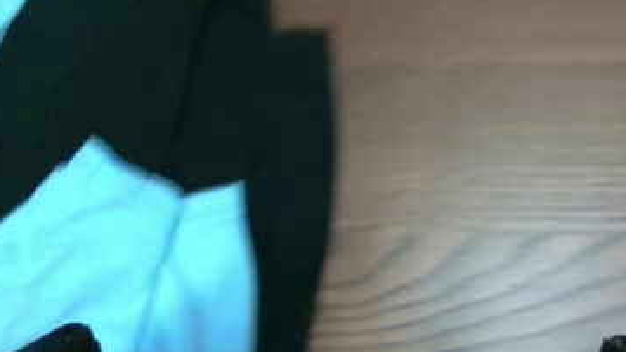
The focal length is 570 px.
The estimated depth of the surface at (x=545, y=174) from the camera is twenty-seven centimetres.
The scene depth at the surface at (x=522, y=345) is twenty-five centimetres.
The surface at (x=443, y=13) sits thirty centimetres from the camera.
The distance from the camera to the surface at (x=214, y=250) is twenty-six centimetres.
